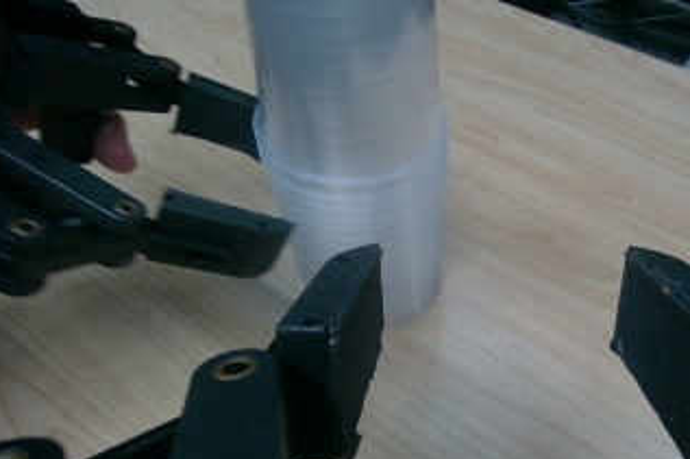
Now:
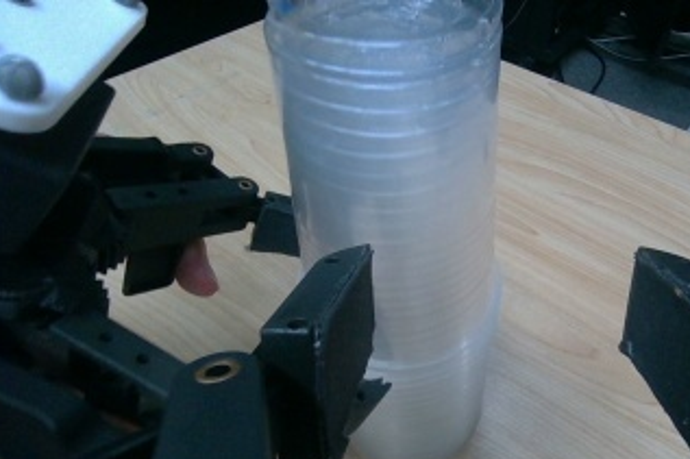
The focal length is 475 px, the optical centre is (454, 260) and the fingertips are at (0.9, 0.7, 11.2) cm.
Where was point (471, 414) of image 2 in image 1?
[431, 275]
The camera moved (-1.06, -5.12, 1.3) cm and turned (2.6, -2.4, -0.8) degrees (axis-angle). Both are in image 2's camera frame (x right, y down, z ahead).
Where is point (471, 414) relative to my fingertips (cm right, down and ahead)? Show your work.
In image 1: (431, 275)
Lens distortion: small
Corrected for the turn = (431, 275) rotated by (-2.6, 2.4, 0.8) degrees = (451, 296)
Disparity in y = 296 - 414 = -118 px
Pixels from centre = 296 - 260 = 36 px
Depth = (focal length * move down - pixels from centre * move ahead) / disparity = (475 * (-5.12) - 36 * 1.3) / (-118) = (-2432 - 46.8) / (-118) = -2478.8 / (-118) = 21.0 cm
Right of the camera = (x - centre x) * depth / focal length = (471 - 454) * 21.0 / 475 = 0.8 cm
Down from the camera = (y - centre y) * depth / focal length = (414 - 260) * 21.0 / 475 = 6.8 cm
Offset = (right, down, depth) - fingertips = (0.8, 6.8, 21.0) - (0.9, 0.7, 11.2) = (-0.1, 6.1, 9.8) cm
Is that point where the fingertips would close? no
